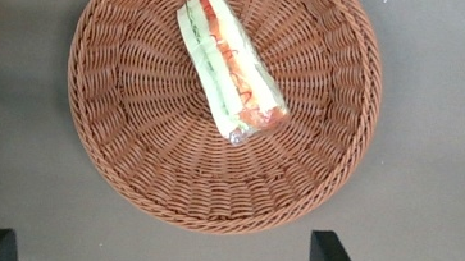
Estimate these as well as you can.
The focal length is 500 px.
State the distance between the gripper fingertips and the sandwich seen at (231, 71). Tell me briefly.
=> Distance from the claw tips to the sandwich seen at (231, 71) is estimated at 26.1 cm.
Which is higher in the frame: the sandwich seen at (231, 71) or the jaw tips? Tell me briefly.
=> In the frame, the sandwich seen at (231, 71) appears higher than the jaw tips.
